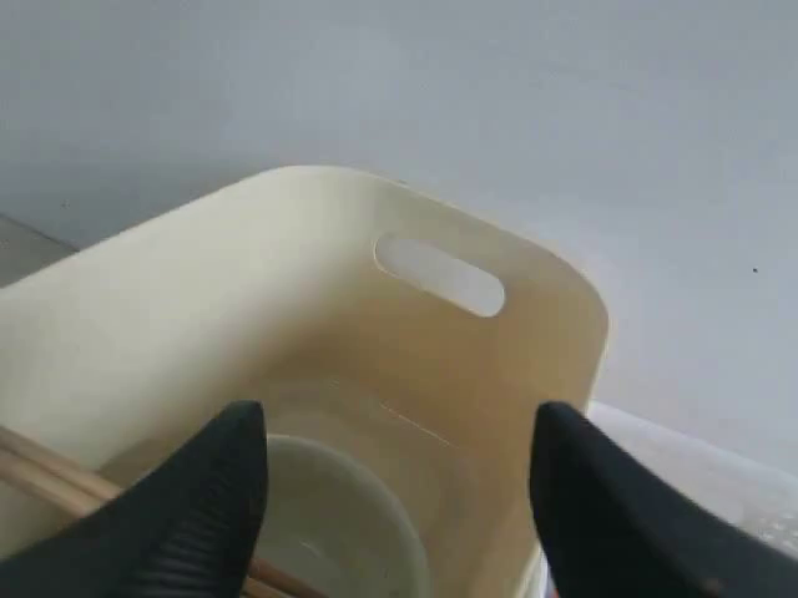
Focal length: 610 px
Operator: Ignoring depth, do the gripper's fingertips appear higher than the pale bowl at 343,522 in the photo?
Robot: Yes.
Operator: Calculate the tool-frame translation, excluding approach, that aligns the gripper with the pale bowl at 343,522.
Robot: Left: 0.9 in, then down: 4.8 in.
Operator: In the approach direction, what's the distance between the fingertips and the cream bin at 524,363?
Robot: ~6.6 in.
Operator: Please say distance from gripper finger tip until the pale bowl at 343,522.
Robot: ~6.6 in.
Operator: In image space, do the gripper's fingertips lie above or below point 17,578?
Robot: Above.
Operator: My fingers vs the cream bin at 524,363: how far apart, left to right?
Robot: Right: 2.5 in.
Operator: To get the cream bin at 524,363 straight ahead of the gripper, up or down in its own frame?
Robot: Down.
